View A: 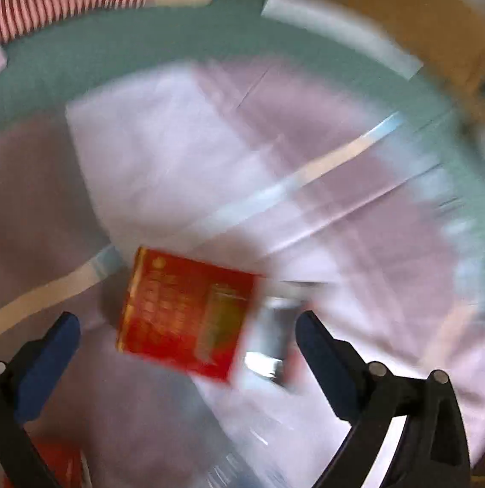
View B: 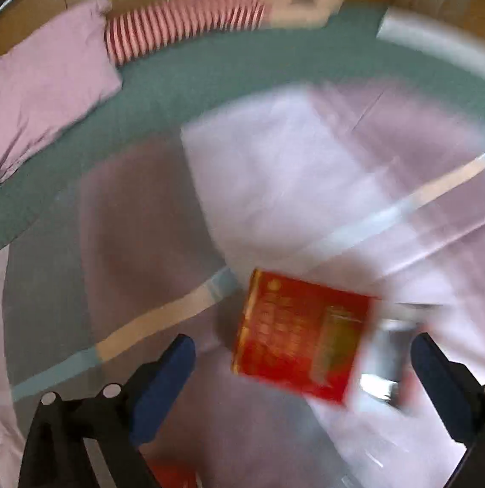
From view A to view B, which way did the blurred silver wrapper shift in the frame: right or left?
right
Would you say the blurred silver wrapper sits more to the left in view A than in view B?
yes
